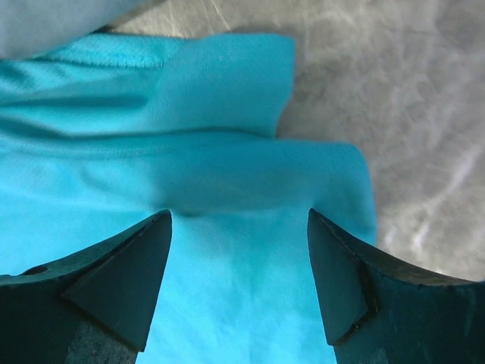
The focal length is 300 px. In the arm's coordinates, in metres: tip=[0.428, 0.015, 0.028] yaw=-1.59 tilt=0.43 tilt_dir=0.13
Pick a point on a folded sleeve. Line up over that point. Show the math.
Folded sleeve: pixel (227, 91)
Going straight down, the gripper lands at: (238, 212)
Error right in the picture ~ -0.002 m
Error up in the picture ~ 0.061 m
Picture right, in the arm's axes = (cos(yaw), sin(yaw)) = (cos(-1.59), sin(-1.59)) = (-0.019, -1.000)
Picture up, in the arm's axes = (-sin(yaw), cos(yaw)) = (1.000, -0.019)
Move = error right * picture right + error up * picture up = -0.002 * (-0.019, -1.000) + 0.061 * (1.000, -0.019) = (0.061, 0.001) m
Target = tip + move = (0.428, 0.015) + (0.061, 0.001) = (0.489, 0.016) m
Length of the move = sqrt(0.061**2 + 0.001**2) = 0.061 m
Lined up before the move (within 0.02 m)? 0.061 >= 0.02, so no
